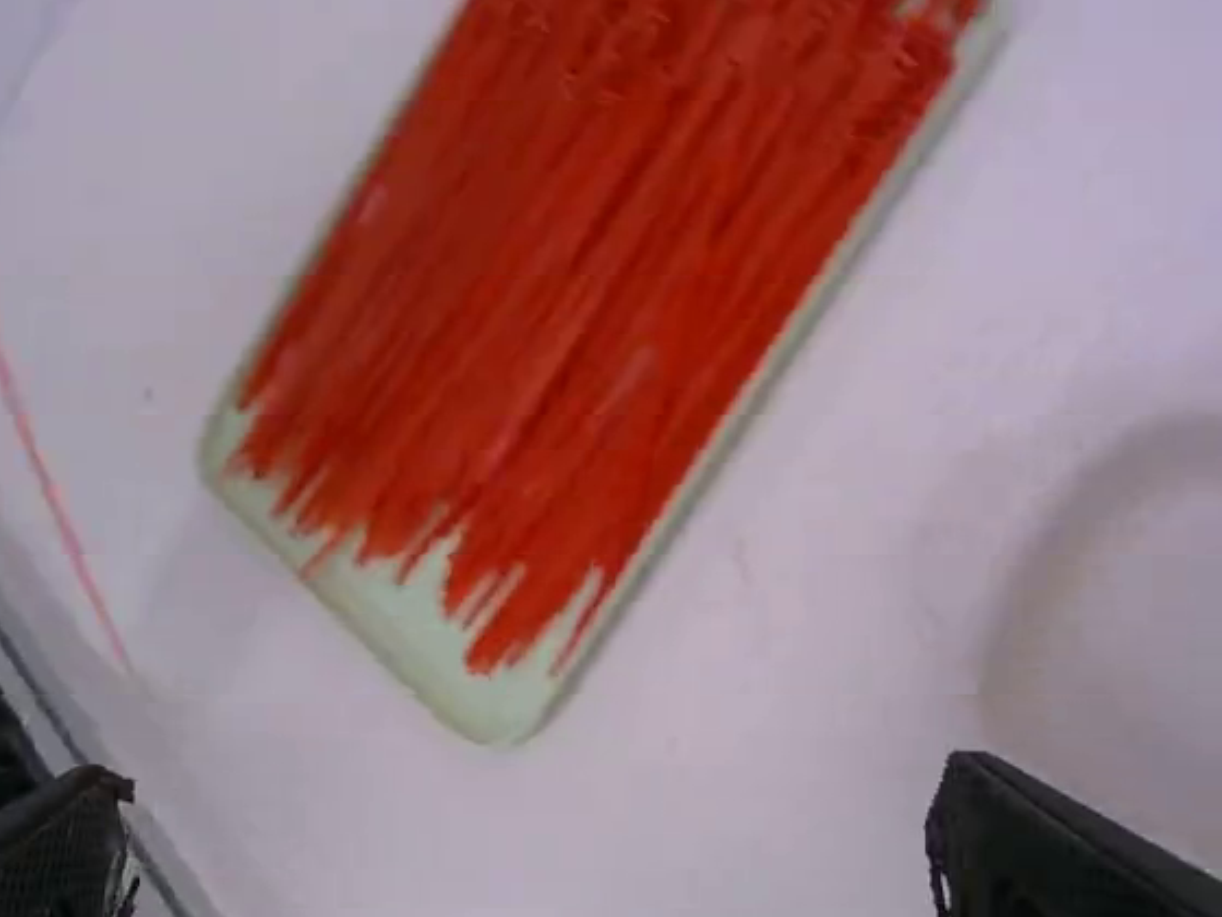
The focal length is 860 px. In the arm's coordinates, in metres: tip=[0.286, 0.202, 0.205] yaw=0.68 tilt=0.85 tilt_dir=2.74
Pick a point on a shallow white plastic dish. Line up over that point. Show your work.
Shallow white plastic dish: at (400, 621)
Spot straight below the gripper: (858, 759)
Error right in the picture ≈ -0.196 m
Error up in the picture ≈ 0.060 m
Picture right, in the arm's axes = (cos(yaw), sin(yaw)) = (cos(0.68), sin(0.68)) = (0.778, 0.629)
Picture up, in the arm's axes = (-sin(yaw), cos(yaw)) = (-0.629, 0.778)
Move = error right × picture right + error up × picture up = -0.196 × (0.778, 0.629) + 0.060 × (-0.629, 0.778) = (-0.190, -0.077) m
Goal = tip + move = (0.286, 0.202) + (-0.190, -0.077) = (0.096, 0.125) m
Length of the move = √((-0.190)² + (-0.077)²) = 0.205 m
Lined up before moving (within 0.02 m)? 0.205 ≥ 0.02, so no
